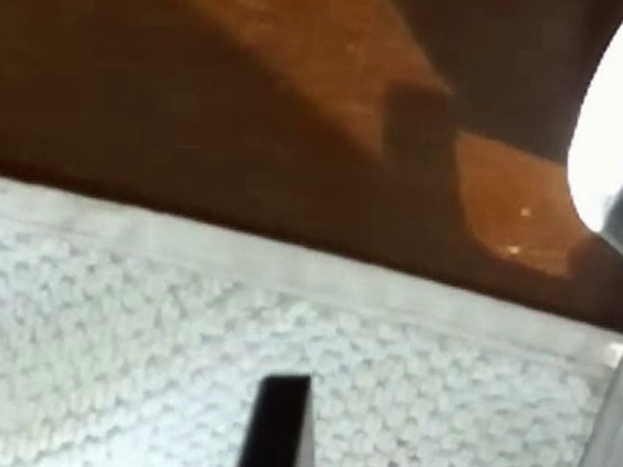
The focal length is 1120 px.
Can you tell how far the spot at (394, 28) is from the camera, in cm? I'd estimate 15.9 centimeters.
Can you tell how far the spot at (346, 349) is from the camera, in cm? I'd estimate 18.5 centimeters.
Can you tell how far the spot at (190, 431) is from the camera, in cm? I'd estimate 19.7 centimeters.
Can you tell how far the spot at (404, 173) is from the camera, in cm? I'd estimate 17.1 centimeters.
Can you tell how far the spot at (277, 29) is from the camera, in cm? I'd estimate 16.1 centimeters.
Can you tell how far the spot at (81, 423) is from the camera, in cm? I'd estimate 19.5 centimeters.
Guess how far the spot at (147, 340) is from the lens. Give it in cm. 18.5 centimeters or so.
What's the 3D distance the spot at (346, 349) to the spot at (404, 173), in cm? approx 3.3 centimeters
